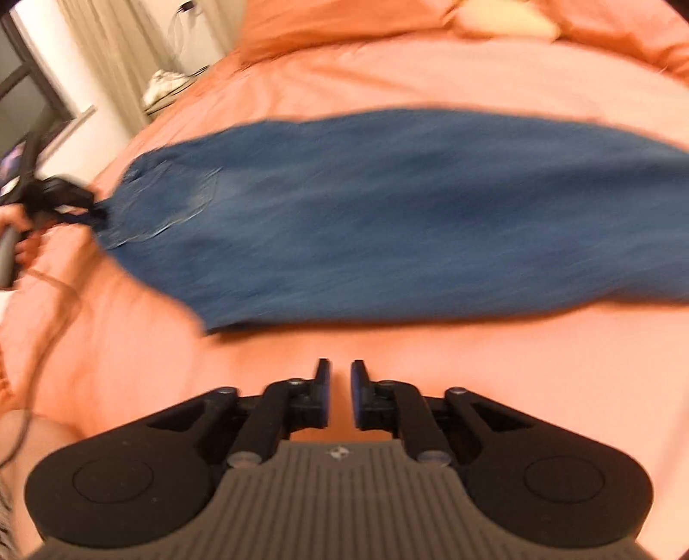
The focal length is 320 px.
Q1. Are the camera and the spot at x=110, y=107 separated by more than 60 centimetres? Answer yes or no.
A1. Yes

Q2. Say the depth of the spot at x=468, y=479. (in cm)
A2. 4.9 centimetres

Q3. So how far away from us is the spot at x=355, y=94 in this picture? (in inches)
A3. 11.6 inches

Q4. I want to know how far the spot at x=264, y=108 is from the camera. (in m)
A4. 0.348 metres

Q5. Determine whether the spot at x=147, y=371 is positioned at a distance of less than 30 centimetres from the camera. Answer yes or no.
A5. Yes

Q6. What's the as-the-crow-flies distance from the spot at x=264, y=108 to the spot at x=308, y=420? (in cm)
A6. 38.3 centimetres

